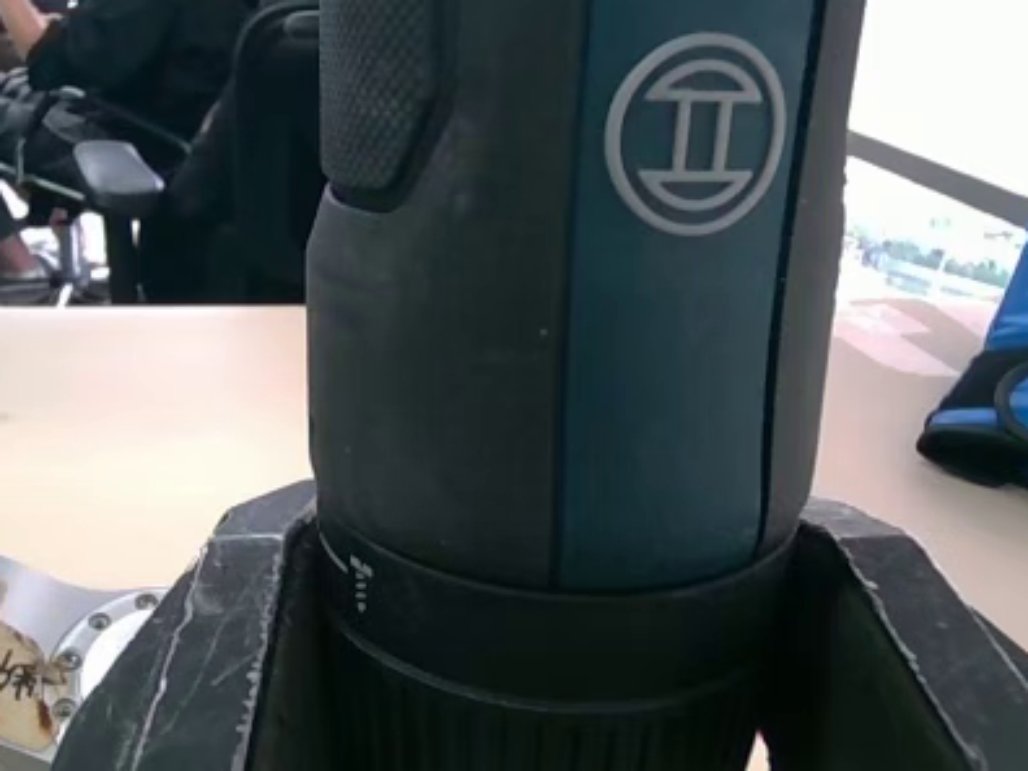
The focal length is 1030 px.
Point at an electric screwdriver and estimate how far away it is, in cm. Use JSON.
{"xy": [587, 66], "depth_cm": 5.9}
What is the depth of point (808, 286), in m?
0.067
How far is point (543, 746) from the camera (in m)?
0.072
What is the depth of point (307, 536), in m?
0.080
